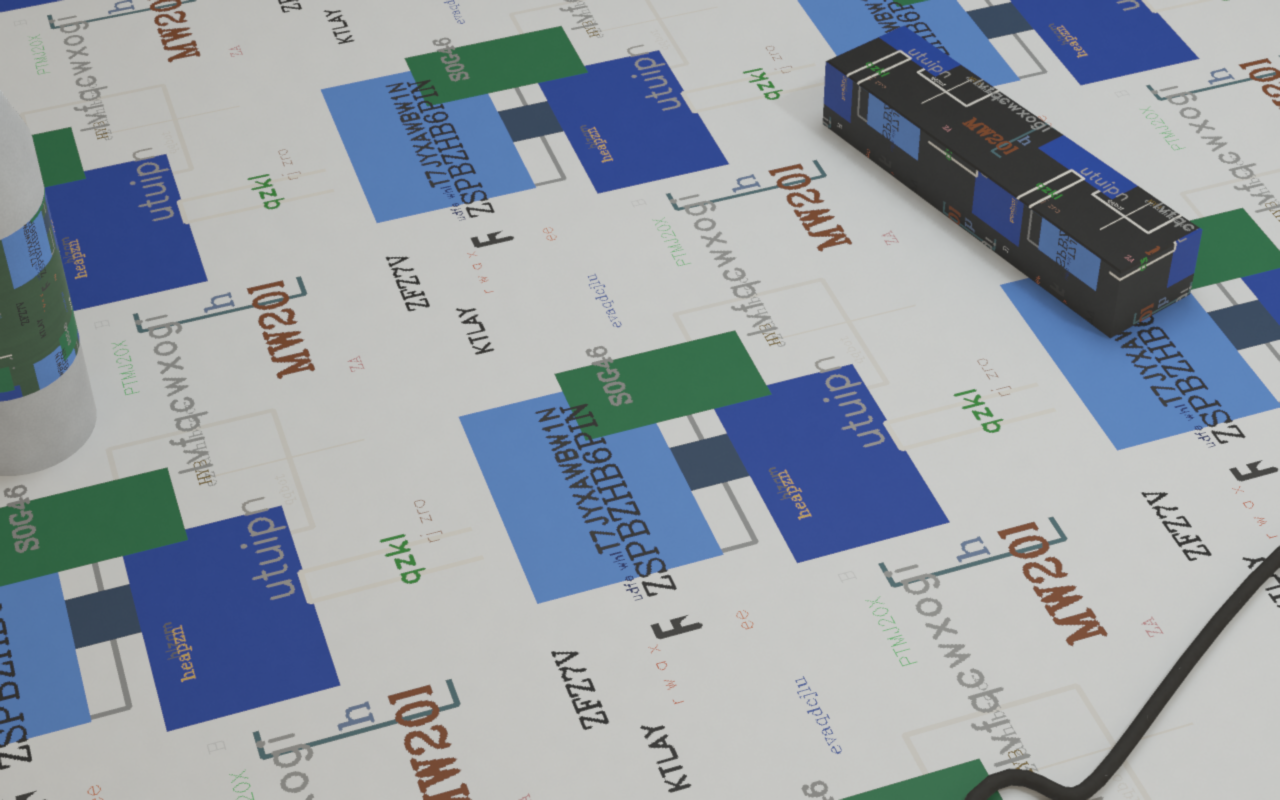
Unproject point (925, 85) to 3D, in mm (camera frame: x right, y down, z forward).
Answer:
(128, -141, 1055)

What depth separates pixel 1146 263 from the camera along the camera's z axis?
96.7 centimetres

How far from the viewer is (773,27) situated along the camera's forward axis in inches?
45.49

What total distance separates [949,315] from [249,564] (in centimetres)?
31.3

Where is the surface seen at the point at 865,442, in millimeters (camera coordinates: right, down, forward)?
(90, 17, 941)

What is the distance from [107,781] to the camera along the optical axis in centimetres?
82.2

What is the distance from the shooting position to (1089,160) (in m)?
1.013

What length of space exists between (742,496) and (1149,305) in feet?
0.662

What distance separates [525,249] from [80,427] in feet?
0.692

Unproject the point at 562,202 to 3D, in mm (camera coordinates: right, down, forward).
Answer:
(-35, -89, 1057)

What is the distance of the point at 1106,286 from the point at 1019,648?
0.184 m

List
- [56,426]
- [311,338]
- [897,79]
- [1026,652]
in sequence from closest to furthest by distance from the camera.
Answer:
1. [1026,652]
2. [56,426]
3. [311,338]
4. [897,79]

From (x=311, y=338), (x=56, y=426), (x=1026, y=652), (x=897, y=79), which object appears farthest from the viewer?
(x=897, y=79)

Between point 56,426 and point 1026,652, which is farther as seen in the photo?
point 56,426

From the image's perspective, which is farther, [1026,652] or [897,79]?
[897,79]

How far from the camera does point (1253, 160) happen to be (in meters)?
1.072

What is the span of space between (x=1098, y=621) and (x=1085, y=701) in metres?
0.039

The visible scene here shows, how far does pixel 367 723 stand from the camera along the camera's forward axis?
2.755 feet

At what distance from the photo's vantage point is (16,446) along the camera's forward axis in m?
0.924

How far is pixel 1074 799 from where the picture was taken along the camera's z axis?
0.806 m

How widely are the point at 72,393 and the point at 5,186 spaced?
0.108m

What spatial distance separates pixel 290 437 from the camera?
948 millimetres
